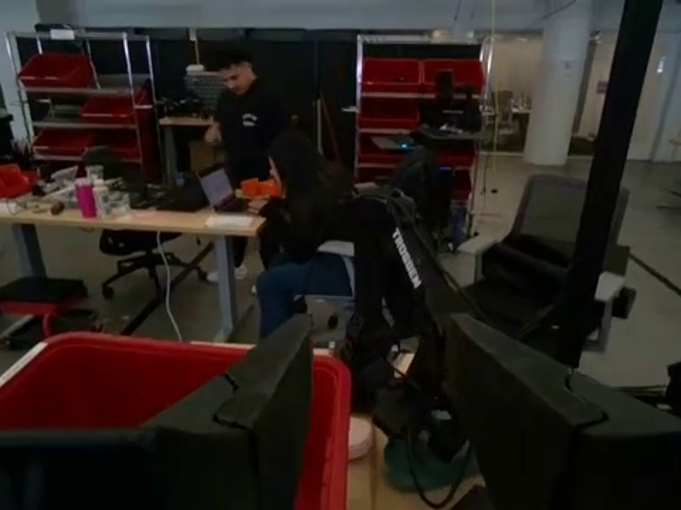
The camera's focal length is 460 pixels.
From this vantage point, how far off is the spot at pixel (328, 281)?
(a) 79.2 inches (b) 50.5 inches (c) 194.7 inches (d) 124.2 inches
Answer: (a)
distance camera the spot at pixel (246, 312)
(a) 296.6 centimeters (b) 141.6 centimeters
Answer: (a)
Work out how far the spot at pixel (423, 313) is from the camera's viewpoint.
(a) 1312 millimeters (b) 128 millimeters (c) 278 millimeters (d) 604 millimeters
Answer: (d)
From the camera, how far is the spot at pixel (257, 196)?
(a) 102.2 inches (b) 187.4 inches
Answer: (a)
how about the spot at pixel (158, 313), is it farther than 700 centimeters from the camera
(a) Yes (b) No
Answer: (b)
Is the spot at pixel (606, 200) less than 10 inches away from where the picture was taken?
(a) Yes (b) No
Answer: (b)
